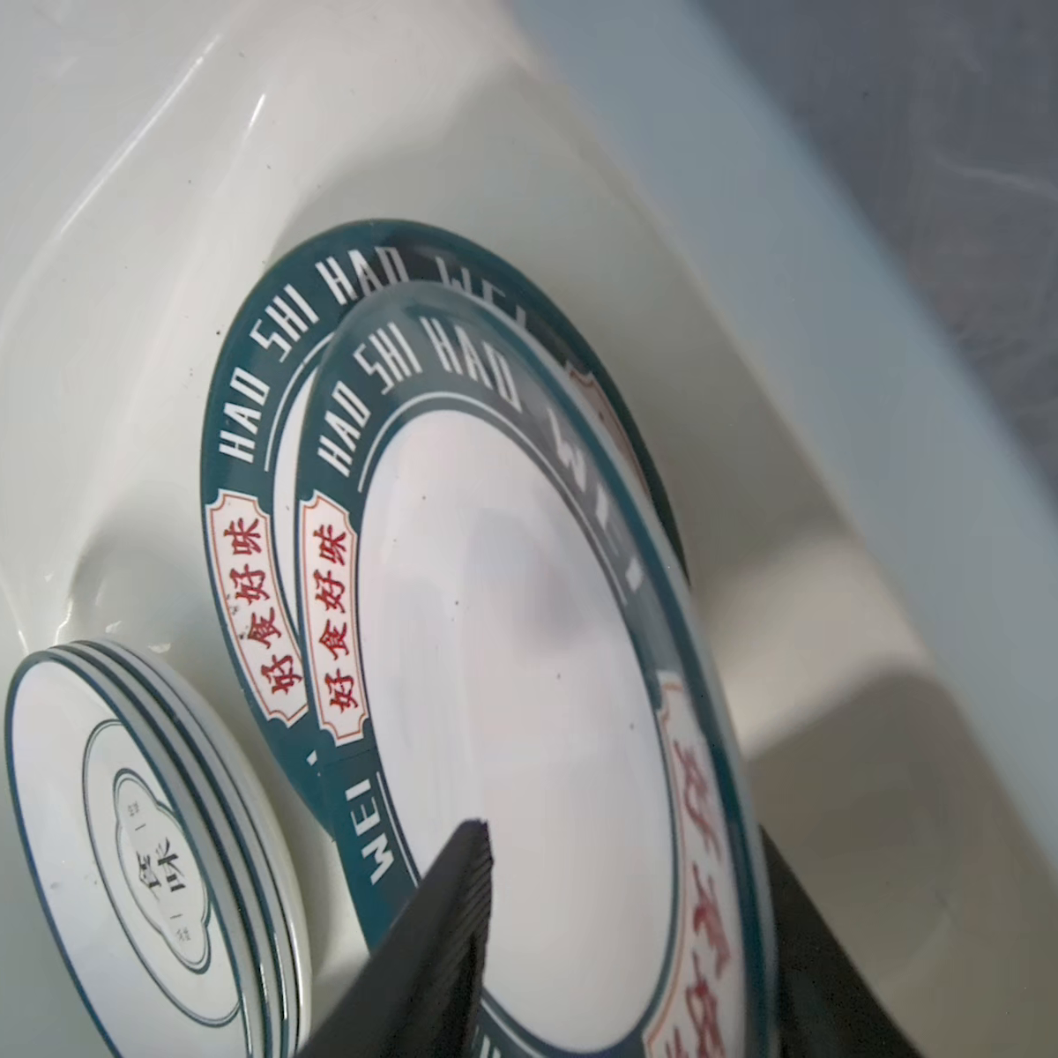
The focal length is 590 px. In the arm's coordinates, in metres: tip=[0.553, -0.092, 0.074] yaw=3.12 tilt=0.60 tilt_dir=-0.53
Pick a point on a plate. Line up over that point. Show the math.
Plate: pixel (451, 659)
Spot straight below the gripper: (713, 705)
Gap right in the picture: about -0.066 m
Gap up in the picture: about 0.002 m
Picture right, in the arm's axes = (cos(yaw), sin(yaw)) = (cos(3.12), sin(3.12)) = (-1.000, 0.022)
Picture up, in the arm's axes = (-sin(yaw), cos(yaw)) = (-0.022, -1.000)
Move = gap right * picture right + gap up * picture up = -0.066 * (-1.000, 0.022) + 0.002 * (-0.022, -1.000) = (0.066, -0.003) m
Target = tip + move = (0.553, -0.092) + (0.066, -0.003) = (0.619, -0.095) m
Distance to move = sqrt(0.066^2 + (-0.003)^2) = 0.066 m
Lined up before moving (within 0.02 m)? 0.066 >= 0.02, so no
